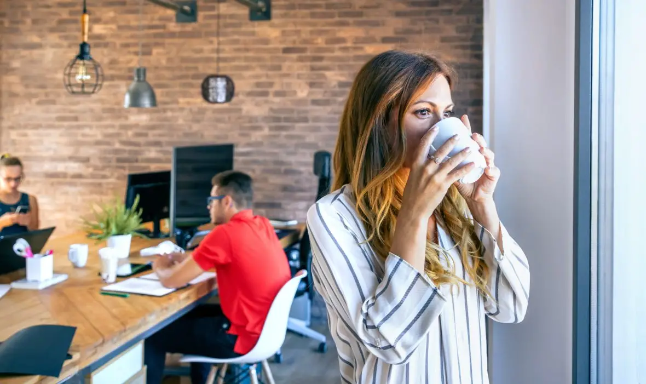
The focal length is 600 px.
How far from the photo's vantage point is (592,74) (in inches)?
61.1

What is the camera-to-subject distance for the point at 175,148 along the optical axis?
3.57 meters

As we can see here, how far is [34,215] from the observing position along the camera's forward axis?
4.57 metres

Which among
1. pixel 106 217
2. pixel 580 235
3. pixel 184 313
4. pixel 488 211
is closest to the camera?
pixel 488 211

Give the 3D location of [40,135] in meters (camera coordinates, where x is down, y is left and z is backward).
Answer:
(-0.51, 2.55, -5.44)

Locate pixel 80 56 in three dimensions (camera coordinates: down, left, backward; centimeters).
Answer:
(-83, 148, -369)

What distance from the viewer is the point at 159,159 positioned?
5.27m

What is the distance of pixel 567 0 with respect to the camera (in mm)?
1648

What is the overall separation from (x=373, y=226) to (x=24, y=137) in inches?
203

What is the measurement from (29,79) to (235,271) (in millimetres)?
3785

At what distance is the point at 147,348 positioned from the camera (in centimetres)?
282

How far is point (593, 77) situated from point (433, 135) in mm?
677

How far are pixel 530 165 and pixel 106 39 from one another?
452cm

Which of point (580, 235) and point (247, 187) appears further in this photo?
point (247, 187)

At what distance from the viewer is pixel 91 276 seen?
2.82 m

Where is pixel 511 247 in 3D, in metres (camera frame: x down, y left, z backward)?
(0.12, -0.40, -1.29)

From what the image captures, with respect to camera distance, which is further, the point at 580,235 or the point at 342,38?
the point at 342,38

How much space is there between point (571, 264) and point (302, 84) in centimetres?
361

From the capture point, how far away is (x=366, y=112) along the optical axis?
1.21 meters

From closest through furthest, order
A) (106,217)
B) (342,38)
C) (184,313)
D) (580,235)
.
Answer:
(580,235) < (184,313) < (106,217) < (342,38)

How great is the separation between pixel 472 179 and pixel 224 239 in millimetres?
1709

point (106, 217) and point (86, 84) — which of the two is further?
point (86, 84)

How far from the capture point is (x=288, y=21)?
498 cm
